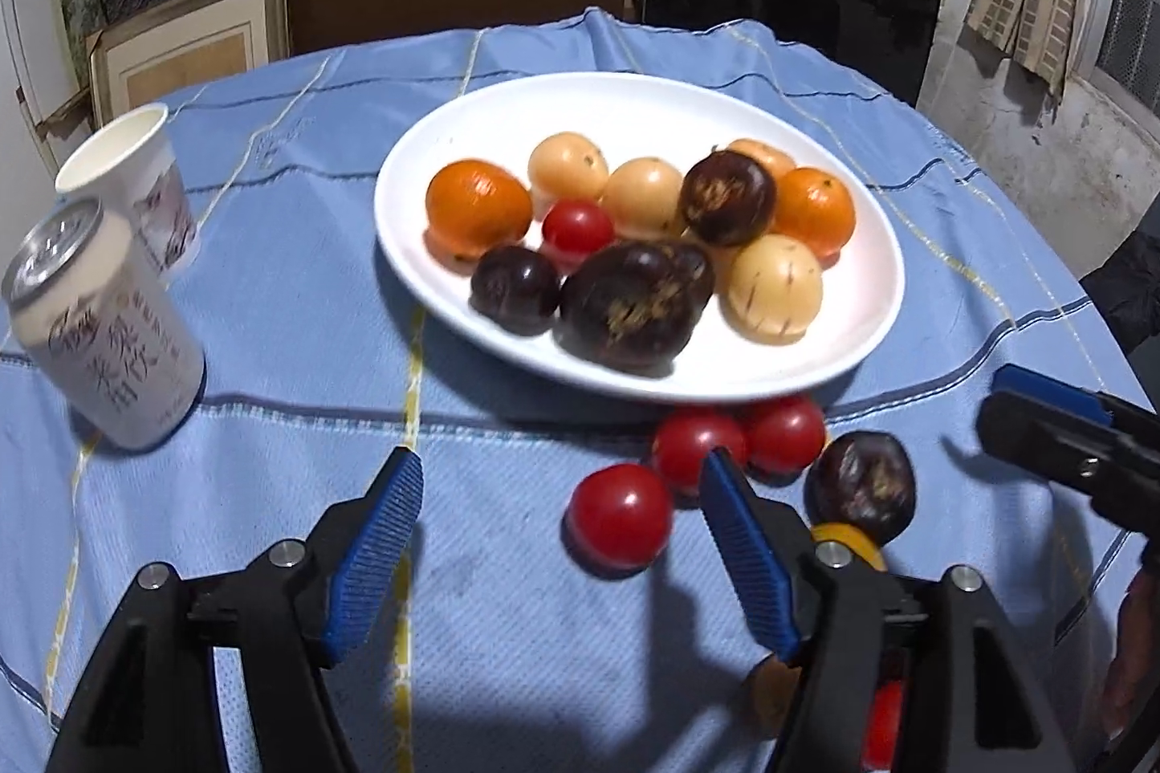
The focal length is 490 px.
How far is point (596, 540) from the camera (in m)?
0.126
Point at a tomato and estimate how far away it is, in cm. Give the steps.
Pixel: (618, 513)
Edges: (563, 520), (673, 520)
Span in pixels = 673 − 563 = 110 px
Real span ≈ 3.1 cm
Distance from the camera = focal length × real span ÷ span in pixels = 490 × 3.1 ÷ 110 = 13.8 cm
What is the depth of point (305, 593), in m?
0.065
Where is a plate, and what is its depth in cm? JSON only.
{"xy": [847, 357], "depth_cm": 15.0}
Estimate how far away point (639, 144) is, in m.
0.288
